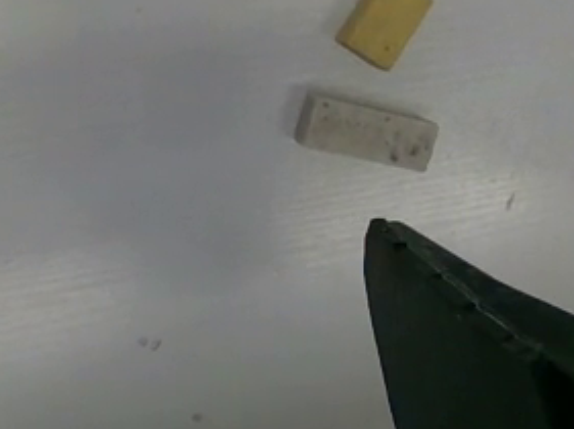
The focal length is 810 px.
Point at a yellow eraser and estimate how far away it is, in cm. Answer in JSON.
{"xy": [391, 11], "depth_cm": 30.2}
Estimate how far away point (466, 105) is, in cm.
32.9
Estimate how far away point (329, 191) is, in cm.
32.3
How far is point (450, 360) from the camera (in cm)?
10.3
